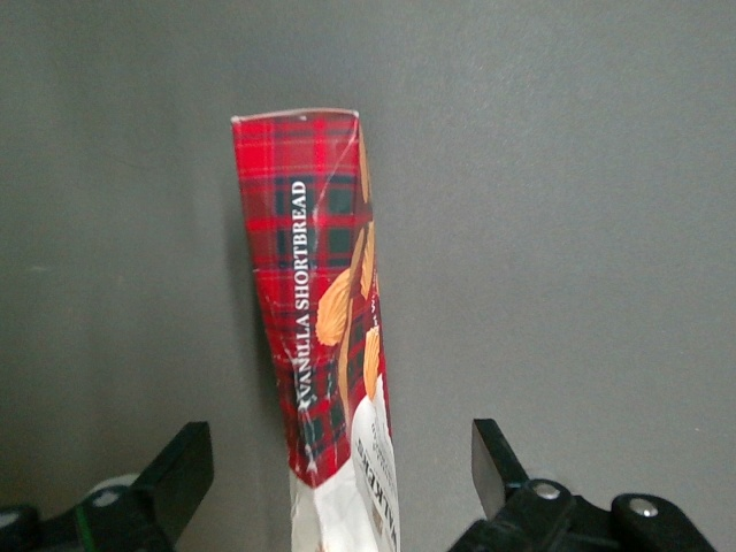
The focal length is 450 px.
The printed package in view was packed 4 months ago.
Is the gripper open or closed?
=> It is open.
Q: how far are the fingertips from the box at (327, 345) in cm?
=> Roughly 3.7 centimetres.
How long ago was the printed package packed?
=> 4 months ago.
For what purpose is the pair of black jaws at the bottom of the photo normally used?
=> Grasping and holding objects.
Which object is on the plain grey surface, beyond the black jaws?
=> A red tartan box with a white lower end is on the grey surface.
